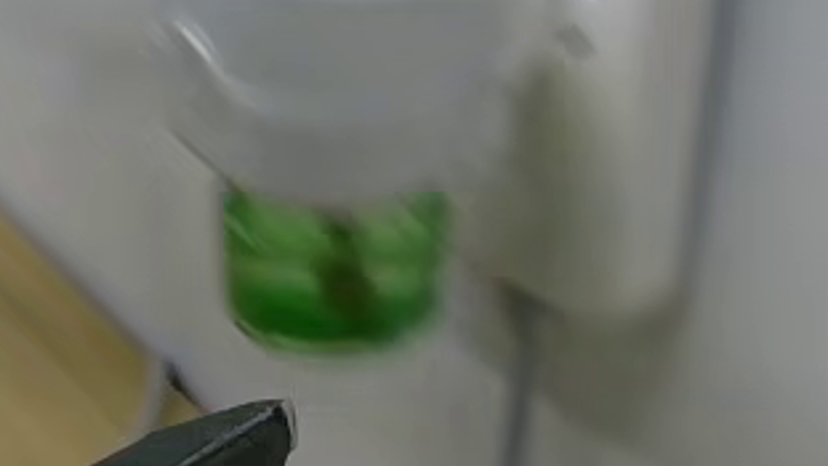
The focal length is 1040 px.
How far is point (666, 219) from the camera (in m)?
0.214
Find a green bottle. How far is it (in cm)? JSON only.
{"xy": [326, 280], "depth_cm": 19.9}
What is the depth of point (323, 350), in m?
0.210
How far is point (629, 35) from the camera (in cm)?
19.8
